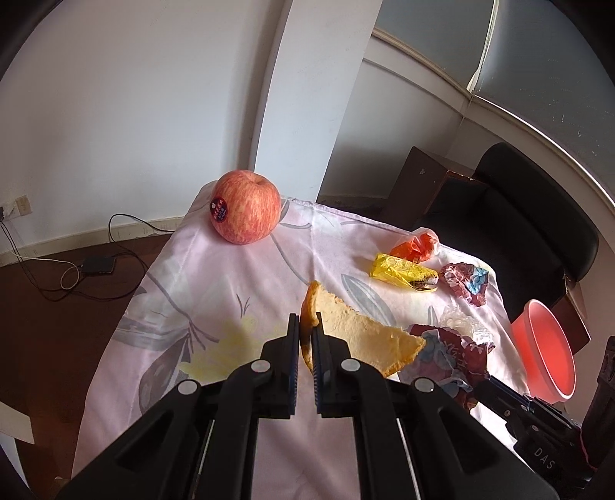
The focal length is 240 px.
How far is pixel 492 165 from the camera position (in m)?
0.84

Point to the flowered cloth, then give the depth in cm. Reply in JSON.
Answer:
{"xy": [231, 277], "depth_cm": 23.0}

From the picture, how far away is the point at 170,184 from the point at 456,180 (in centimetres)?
105.1

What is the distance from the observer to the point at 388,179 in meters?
1.33

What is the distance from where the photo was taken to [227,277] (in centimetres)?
22.8

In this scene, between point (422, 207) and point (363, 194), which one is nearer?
point (422, 207)

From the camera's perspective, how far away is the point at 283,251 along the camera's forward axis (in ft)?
0.90

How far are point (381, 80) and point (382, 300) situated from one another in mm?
1066

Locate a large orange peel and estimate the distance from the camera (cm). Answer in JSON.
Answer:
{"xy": [361, 339], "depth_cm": 14.5}

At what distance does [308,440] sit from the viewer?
0.14 metres

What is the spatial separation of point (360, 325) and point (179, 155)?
0.83 meters

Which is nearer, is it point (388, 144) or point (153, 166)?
point (153, 166)

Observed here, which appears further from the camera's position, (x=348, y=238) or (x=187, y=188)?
(x=187, y=188)

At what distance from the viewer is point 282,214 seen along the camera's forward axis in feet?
1.02

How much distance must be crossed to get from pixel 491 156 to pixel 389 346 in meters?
1.28

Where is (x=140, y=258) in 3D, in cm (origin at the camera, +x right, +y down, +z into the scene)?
(-63.8, -0.9, 75.9)

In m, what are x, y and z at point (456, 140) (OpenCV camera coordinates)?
(1.019, -0.812, 1.205)

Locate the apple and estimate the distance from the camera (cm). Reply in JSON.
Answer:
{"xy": [246, 208], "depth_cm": 22.5}

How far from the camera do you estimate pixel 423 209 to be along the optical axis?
0.76m

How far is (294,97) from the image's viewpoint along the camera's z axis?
591mm
